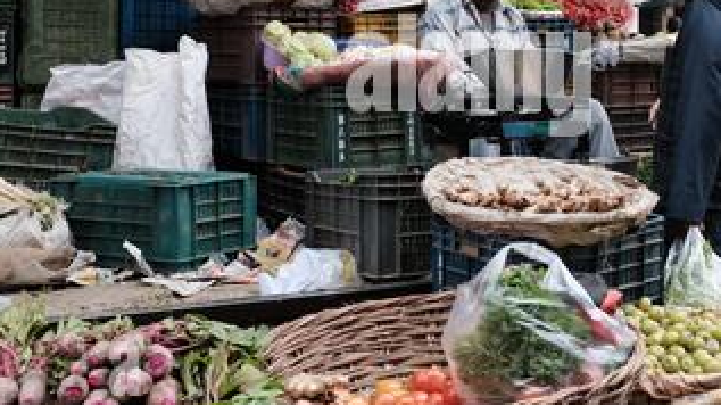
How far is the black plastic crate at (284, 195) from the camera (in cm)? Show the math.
Endpoints: (274, 165), (274, 226)
Actual size ≈ 36.4 cm
Size in the image = 226 - 165 = 61 px
Focal length ≈ 980 px
Distance = focal length × actual size / size in the image = 980 × 36.4 / 61 = 584.8 cm
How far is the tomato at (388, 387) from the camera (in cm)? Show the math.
Endpoints: (373, 389), (409, 389)
Actual size ≈ 10.8 cm
Size in the image = 409 - 373 = 36 px
Distance = focal length × actual size / size in the image = 980 × 10.8 / 36 = 294.0 cm
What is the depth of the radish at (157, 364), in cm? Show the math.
Endpoints: (158, 344), (158, 379)
Actual size ≈ 10.3 cm
Size in the image = 379 - 344 = 35 px
Distance = focal length × actual size / size in the image = 980 × 10.3 / 35 = 288.4 cm
